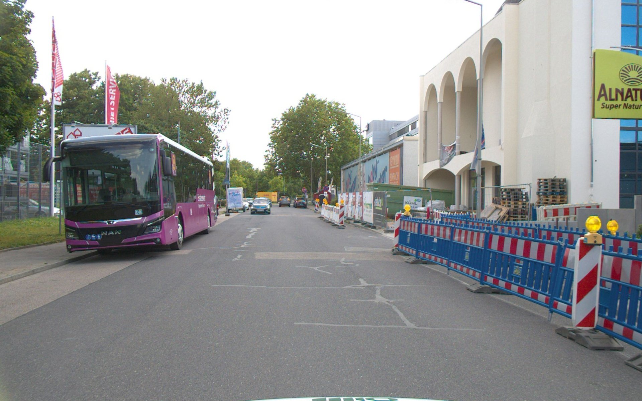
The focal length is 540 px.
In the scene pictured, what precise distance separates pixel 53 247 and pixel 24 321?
35.0ft

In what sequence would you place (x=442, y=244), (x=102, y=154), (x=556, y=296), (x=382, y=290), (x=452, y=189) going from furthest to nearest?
1. (x=452, y=189)
2. (x=102, y=154)
3. (x=442, y=244)
4. (x=382, y=290)
5. (x=556, y=296)

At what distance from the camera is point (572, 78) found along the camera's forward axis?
24261 millimetres

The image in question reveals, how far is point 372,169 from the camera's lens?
70422 millimetres

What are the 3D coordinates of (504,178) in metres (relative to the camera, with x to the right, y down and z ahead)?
(9.80, -0.96, 29.66)

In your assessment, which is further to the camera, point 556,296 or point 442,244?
point 442,244

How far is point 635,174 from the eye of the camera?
24495 mm

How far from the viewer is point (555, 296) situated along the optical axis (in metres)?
7.51

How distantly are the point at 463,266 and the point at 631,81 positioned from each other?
7.28 metres

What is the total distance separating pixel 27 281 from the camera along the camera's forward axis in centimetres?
1065

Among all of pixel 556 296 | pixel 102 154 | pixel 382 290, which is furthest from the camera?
pixel 102 154

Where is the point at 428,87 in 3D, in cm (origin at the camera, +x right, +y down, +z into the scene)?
(869, -890, 4568)

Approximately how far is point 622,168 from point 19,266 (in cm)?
2404

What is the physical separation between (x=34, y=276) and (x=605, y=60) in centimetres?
1454

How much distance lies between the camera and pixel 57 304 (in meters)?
7.84

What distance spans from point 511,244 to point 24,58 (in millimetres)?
14541

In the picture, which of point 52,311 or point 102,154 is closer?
point 52,311

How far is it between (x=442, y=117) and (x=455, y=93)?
231 centimetres

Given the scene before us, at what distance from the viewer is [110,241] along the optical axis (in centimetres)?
1384

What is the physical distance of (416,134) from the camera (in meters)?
52.7

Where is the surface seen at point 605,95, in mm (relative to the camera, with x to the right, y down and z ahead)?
(7260, -2511, 14020)

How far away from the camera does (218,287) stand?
357 inches
